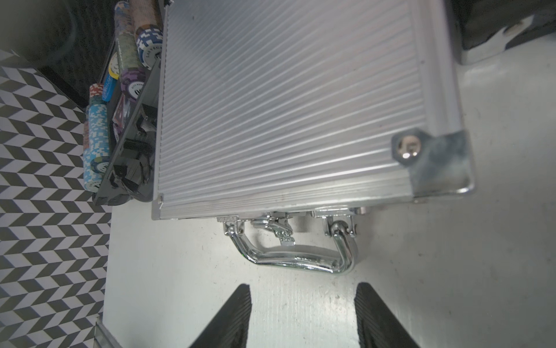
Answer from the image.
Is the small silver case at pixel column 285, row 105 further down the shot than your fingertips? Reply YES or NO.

NO

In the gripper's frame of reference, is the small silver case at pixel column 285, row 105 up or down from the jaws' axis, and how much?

75 mm up

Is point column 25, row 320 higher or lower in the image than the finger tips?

lower

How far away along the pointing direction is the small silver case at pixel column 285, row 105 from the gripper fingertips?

39 mm

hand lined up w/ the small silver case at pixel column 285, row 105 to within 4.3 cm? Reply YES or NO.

NO

